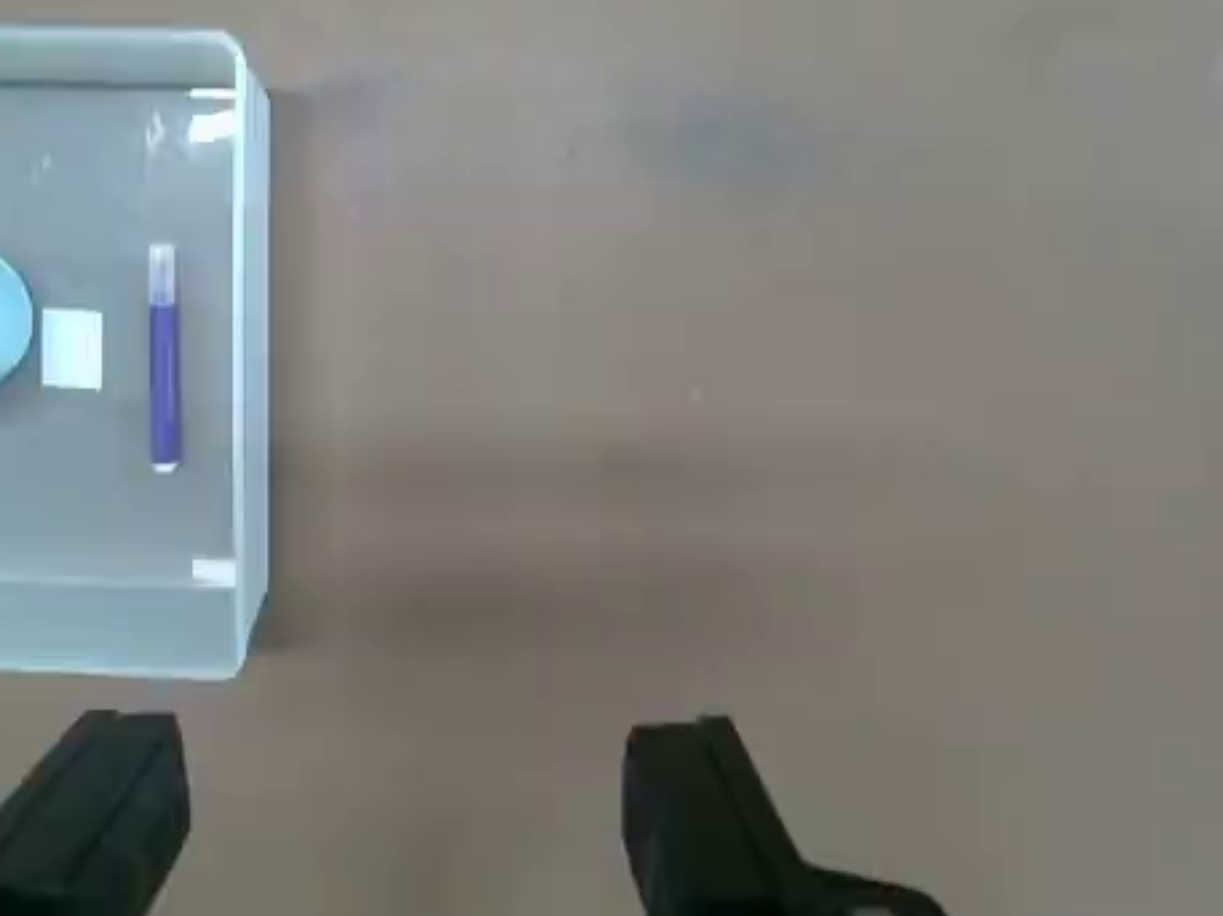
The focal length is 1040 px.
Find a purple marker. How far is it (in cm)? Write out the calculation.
Location: (164, 279)
Edges: (162, 244), (166, 472)
Size in the image = sqrt((166 - 162)^2 + (472 - 244)^2) = 228 px
Actual size ≈ 13.3 cm
Distance from the camera = focal length * actual size / size in the image = 1040 * 13.3 / 228 = 60.7 cm
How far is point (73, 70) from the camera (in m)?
0.56
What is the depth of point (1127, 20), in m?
0.58
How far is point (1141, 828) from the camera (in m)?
0.65
